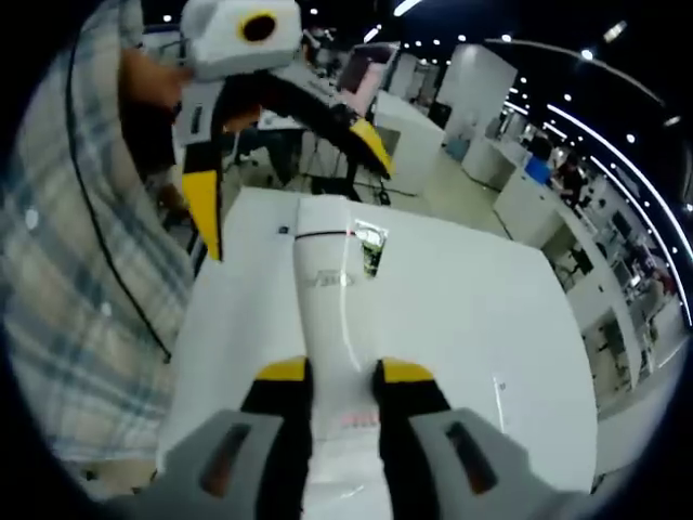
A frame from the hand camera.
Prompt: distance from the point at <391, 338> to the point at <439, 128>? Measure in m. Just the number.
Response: 1.97

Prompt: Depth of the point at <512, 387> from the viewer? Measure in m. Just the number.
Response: 0.32

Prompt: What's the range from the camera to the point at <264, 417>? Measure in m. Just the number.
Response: 0.06

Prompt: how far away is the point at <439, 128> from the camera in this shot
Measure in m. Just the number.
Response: 1.65

